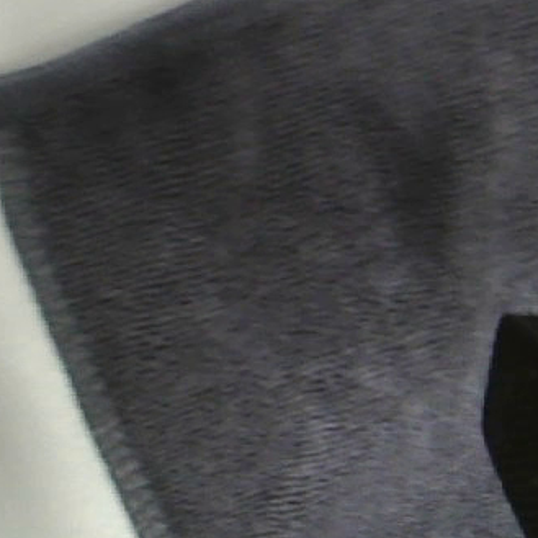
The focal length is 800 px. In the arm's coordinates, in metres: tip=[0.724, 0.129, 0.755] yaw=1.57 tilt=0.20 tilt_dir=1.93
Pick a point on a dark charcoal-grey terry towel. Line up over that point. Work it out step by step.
Dark charcoal-grey terry towel: pixel (285, 198)
Spot straight below the gripper: (183, 304)
Error right in the picture ≈ 0.018 m
Error up in the picture ≈ 0.019 m
Picture right, in the arm's axes = (cos(yaw), sin(yaw)) = (cos(1.57), sin(1.57)) = (0.001, 1.000)
Picture up, in the arm's axes = (-sin(yaw), cos(yaw)) = (-1.000, 0.001)
Move = error right × picture right + error up × picture up = 0.018 × (0.001, 1.000) + 0.019 × (-1.000, 0.001) = (-0.019, 0.018) m
Target = tip + move = (0.724, 0.129) + (-0.019, 0.018) = (0.705, 0.147) m
Length of the move = √((-0.019)² + 0.018²) = 0.026 m
Lined up before moving (within 0.02 m)? 0.026 ≥ 0.02, so no
